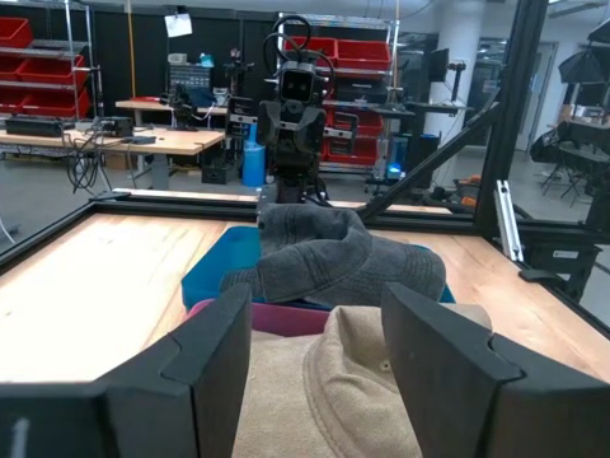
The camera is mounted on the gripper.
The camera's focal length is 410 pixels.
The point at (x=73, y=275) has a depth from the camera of 50.6 cm.
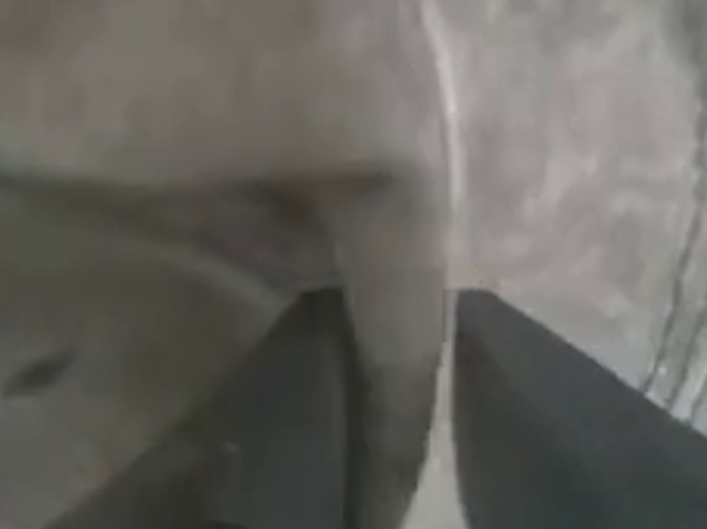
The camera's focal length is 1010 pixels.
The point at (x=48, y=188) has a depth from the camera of 12.0 cm.
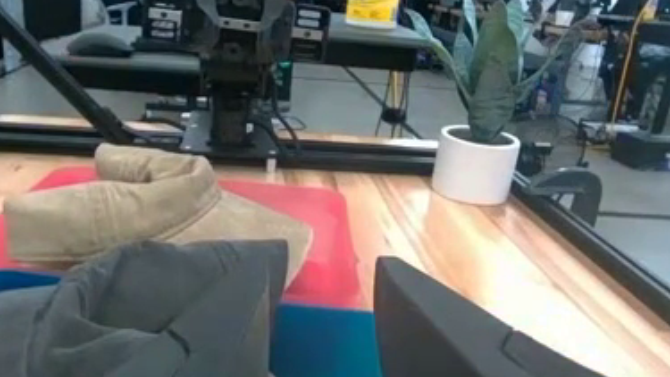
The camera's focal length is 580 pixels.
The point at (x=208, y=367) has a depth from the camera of 6.3 cm.
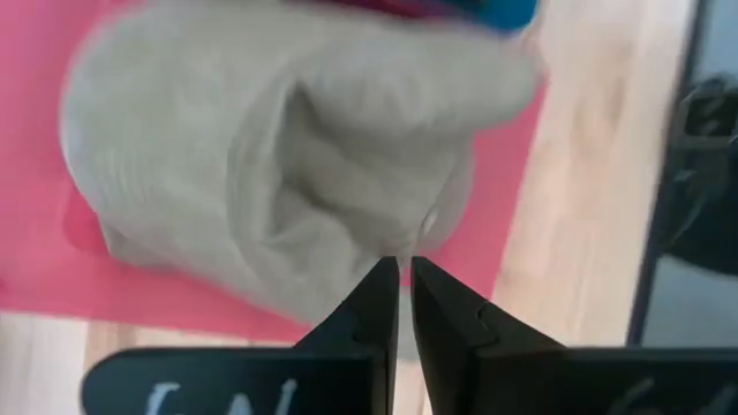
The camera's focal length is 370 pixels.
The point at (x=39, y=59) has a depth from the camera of 19.9 cm.
